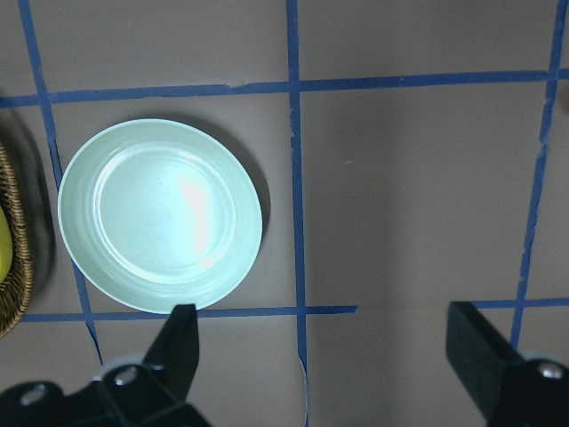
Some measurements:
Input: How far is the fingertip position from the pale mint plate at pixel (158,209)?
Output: about 29.9 centimeters
